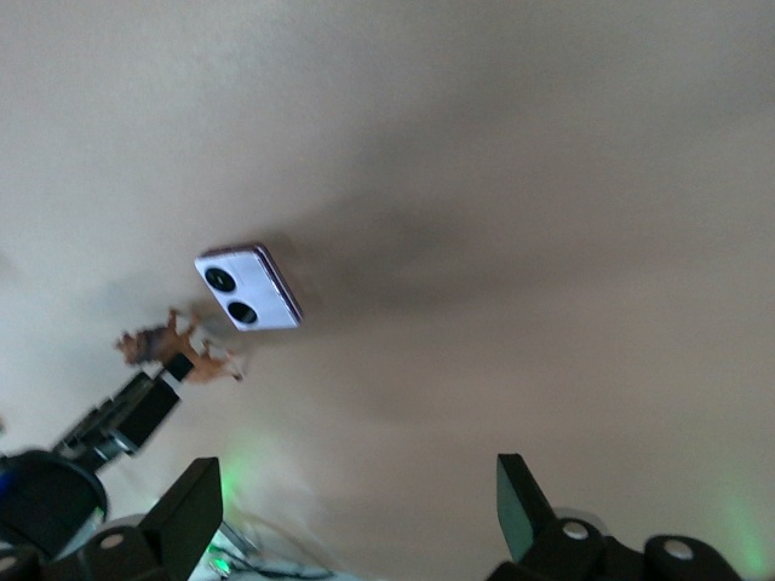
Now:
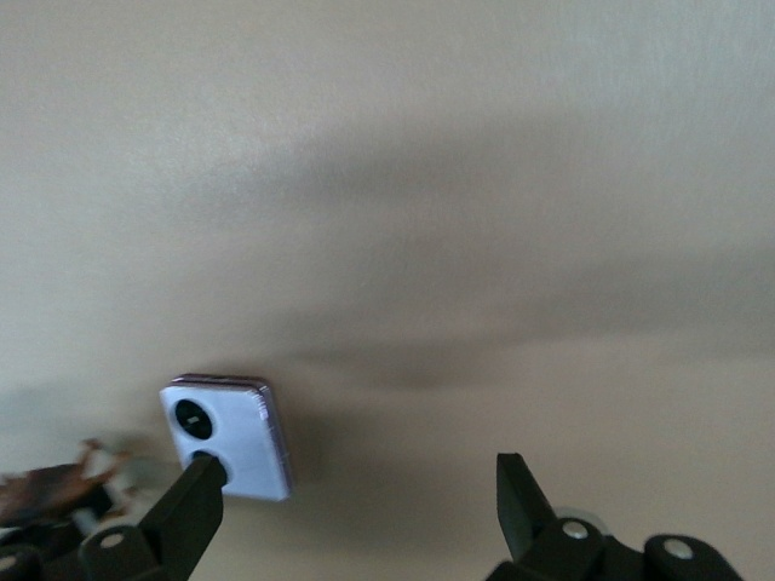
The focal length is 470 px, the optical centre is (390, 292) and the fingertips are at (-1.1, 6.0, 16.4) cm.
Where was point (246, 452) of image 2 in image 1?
[261, 297]
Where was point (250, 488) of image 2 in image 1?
[272, 322]
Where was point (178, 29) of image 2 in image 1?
out of view
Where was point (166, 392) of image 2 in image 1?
[196, 265]
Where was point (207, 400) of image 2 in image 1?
[224, 265]
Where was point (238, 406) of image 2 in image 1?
[245, 265]
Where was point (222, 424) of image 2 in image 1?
[238, 280]
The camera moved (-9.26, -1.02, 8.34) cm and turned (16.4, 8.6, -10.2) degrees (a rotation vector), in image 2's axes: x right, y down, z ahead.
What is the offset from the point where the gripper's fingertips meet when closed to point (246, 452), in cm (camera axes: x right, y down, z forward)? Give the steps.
Same point in image 1: (261, 297)
Lens distortion: small
Without the rotation = (261, 297) rotated by (-16.4, -8.6, 10.2) degrees = (163, 407)
Disparity in x = 163 - 246 = -83 px
Pixels from centre = 163 - 390 = -227 px
Depth = (focal length * move right - pixels from centre * move ahead) / disparity = (470 * (-9.26) - (-227) * 8.34) / (-83) = (-4352.2 - (-1893.18)) / (-83) = -2459.02 / (-83) = 29.6 cm
Right of the camera = (x - centre x) * depth / focal length = (246 - 390) * 29.6 / 470 = -9.1 cm
Down from the camera = (y - centre y) * depth / focal length = (452 - 292) * 29.6 / 470 = 10.1 cm
From the fingertips = (right, down, depth) - fingertips = (-9.1, 10.1, 29.6) - (-1.1, 6.0, 16.4) = (-8.0, 4.1, 13.2) cm
Between the fingers? no
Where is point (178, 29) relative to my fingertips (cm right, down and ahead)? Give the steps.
Same point in image 1: out of view, so can't triangulate
Estimated depth: about 22.9 cm
Right of the camera: about -10.5 cm
Down from the camera: about -13.0 cm
From the fingertips = (right, down, depth) - fingertips = (-10.5, -13.0, 22.9) - (-1.1, 6.0, 16.4) = (-9.4, -19.0, 6.5) cm
Between the fingers? no
